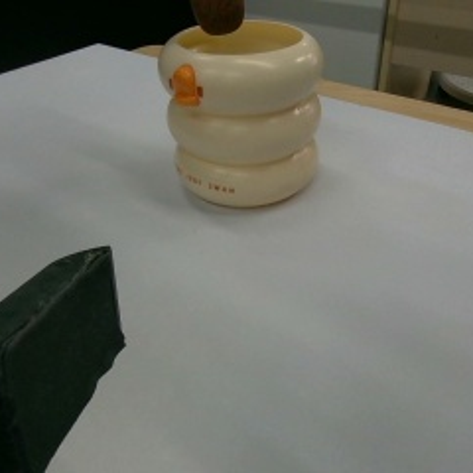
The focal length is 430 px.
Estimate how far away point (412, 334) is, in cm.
20.8
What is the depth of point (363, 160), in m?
0.340
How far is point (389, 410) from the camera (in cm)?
17.8
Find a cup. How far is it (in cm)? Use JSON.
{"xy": [243, 109], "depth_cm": 24.5}
